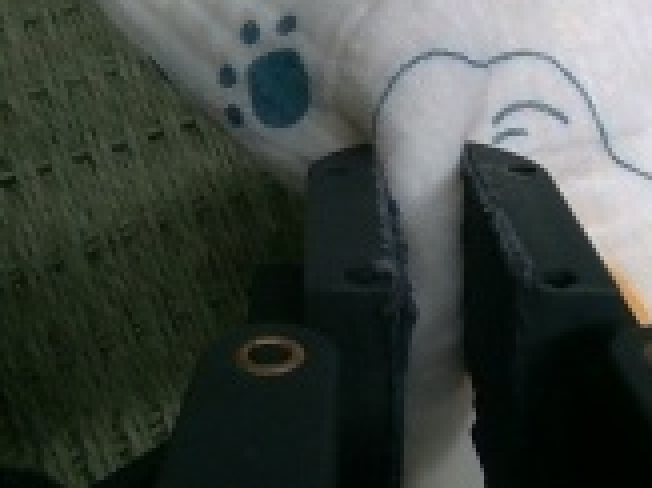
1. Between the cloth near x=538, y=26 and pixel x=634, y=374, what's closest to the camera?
Pixel x=634, y=374 is the nearer one.
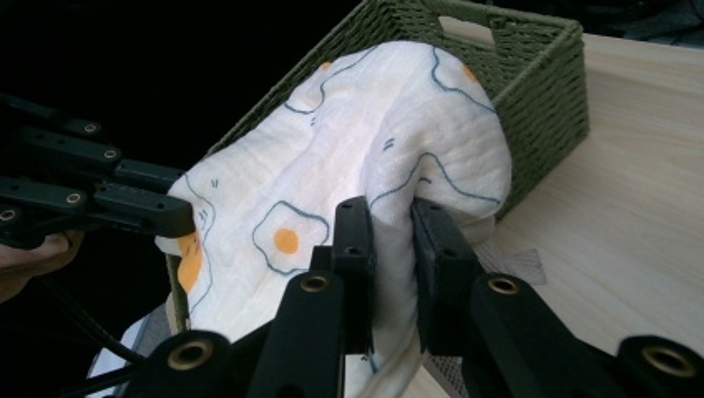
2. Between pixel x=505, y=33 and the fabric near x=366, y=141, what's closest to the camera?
The fabric near x=366, y=141 is the nearer one.
